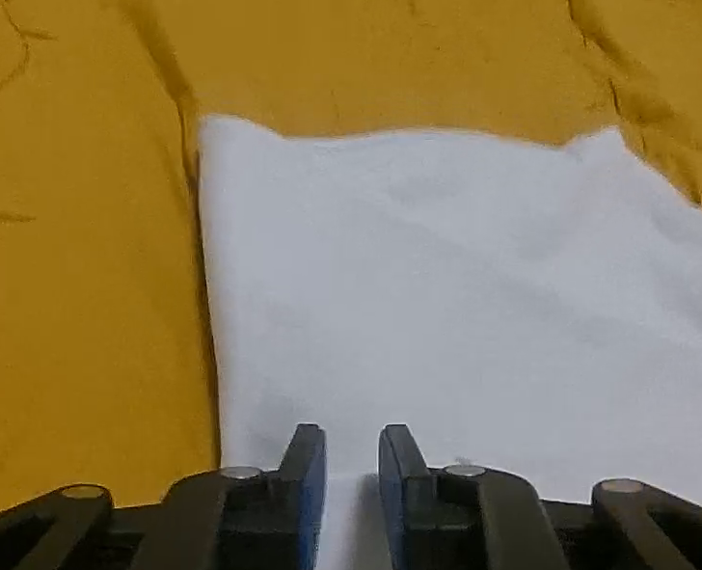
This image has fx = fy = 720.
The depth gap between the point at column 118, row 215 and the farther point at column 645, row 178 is 10 centimetres.
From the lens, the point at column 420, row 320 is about 22 centimetres away.
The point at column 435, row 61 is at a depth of 37 centimetres.
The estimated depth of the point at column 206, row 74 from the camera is 30 centimetres.
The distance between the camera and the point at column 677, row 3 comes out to 62 centimetres.
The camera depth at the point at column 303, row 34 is 35 centimetres.
